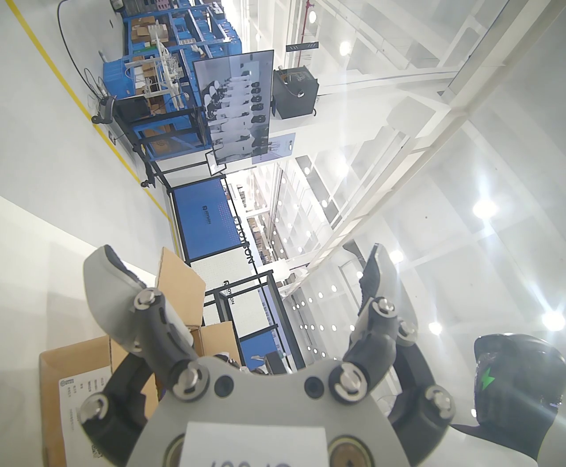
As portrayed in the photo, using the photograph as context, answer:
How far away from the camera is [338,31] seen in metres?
3.041

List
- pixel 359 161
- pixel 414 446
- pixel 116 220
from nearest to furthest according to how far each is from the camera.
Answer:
pixel 414 446, pixel 116 220, pixel 359 161

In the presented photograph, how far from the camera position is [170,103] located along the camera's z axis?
100.78 inches

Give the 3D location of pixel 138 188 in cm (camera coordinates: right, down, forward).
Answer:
(-161.3, -59.6, 254.4)

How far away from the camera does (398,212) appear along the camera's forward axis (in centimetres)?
451.4

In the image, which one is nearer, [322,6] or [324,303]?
[322,6]

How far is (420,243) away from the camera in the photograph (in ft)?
13.948

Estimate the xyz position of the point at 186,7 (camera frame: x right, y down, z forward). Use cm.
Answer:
(-133.6, -364.8, 307.1)

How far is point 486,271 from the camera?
11.090 ft

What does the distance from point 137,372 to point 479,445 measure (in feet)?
2.082

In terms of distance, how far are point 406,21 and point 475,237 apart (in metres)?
3.420

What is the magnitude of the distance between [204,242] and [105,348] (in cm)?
336.2

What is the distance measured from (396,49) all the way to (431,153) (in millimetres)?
1877

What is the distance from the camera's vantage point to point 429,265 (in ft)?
13.769

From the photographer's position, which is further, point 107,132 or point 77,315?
point 107,132

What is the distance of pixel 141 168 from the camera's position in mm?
2782

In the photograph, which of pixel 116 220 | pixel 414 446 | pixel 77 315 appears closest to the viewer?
pixel 414 446

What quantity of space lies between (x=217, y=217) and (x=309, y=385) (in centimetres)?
378.0

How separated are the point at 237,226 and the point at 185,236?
876 millimetres

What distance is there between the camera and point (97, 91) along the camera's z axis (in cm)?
198.5

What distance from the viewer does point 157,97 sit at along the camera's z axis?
8.194 feet

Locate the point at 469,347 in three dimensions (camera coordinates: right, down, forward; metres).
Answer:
(3.755, 2.083, 3.712)

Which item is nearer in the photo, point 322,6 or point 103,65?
point 103,65
